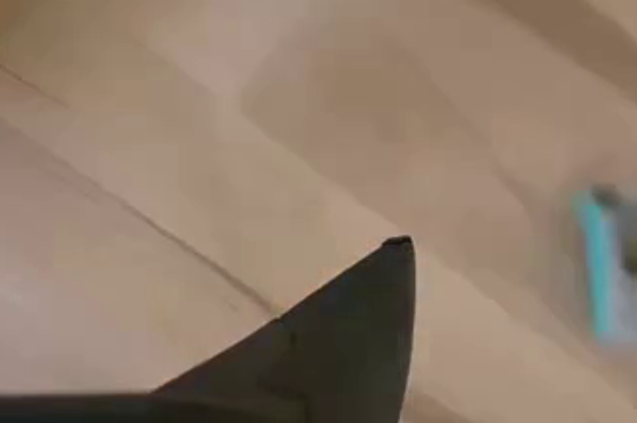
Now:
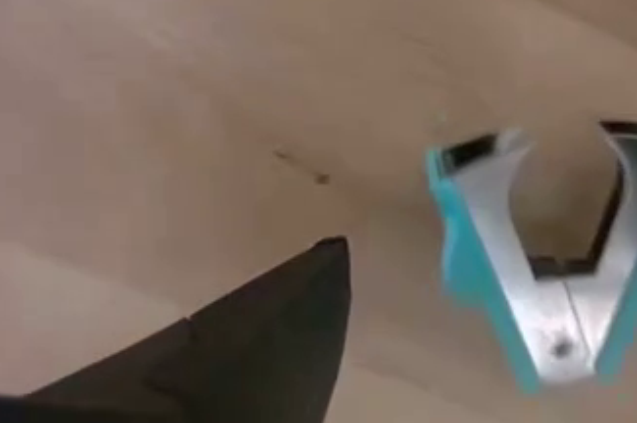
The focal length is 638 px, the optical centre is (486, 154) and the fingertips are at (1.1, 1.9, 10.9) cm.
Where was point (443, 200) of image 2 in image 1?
[588, 217]
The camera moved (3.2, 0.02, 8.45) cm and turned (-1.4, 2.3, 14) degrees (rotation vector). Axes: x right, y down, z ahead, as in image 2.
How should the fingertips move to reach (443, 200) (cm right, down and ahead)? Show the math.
Match in image 1: (588, 217)
Lens distortion: small
With the camera's turn undone = (588, 217) rotated by (1.4, -2.3, -14) degrees = (572, 178)
Parallax in x = 572 - 443 = 129 px
Pixels from centre = 572 - 486 = 86 px
Depth = (focal length * move right - pixels from centre * move ahead) / parallax = (638 * 3.2 - 86 * 8.45) / 129 = (2041.6 - 726.7) / 129 = 1314.9 / 129 = 10.2 cm
Right of the camera = (x - centre x) * depth / focal length = (443 - 486) * 10.2 / 638 = -0.7 cm
Down from the camera = (y - centre y) * depth / focal length = (200 - 154) * 10.2 / 638 = 0.7 cm
Offset = (right, down, depth) - fingertips = (-0.7, 0.7, 10.2) - (1.1, 1.9, 10.9) = (-1.8, -1.2, -0.7) cm
Between the fingers? maybe
